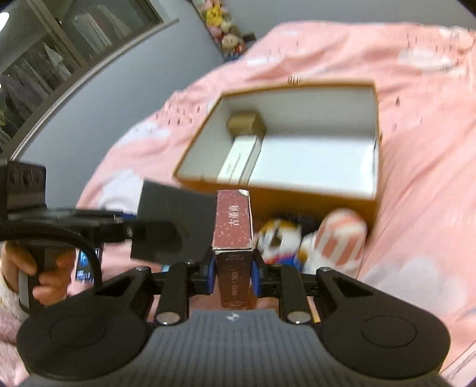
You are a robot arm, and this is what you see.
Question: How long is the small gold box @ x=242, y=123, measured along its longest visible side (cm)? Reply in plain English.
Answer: About 7.8 centimetres, I think.

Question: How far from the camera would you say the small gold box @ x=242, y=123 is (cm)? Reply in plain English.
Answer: I'd estimate 42.2 centimetres.

